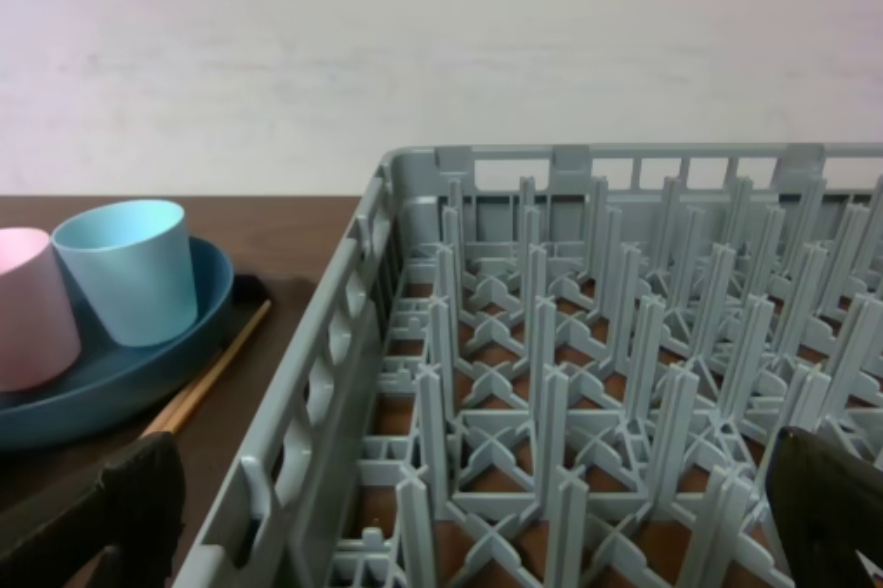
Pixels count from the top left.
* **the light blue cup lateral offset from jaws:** 8.3 inches left
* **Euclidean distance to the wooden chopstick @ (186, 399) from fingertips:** 11.9 inches
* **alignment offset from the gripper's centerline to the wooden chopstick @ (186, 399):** 7.0 inches left / 5.4 inches down
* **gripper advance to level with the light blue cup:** 9.7 inches
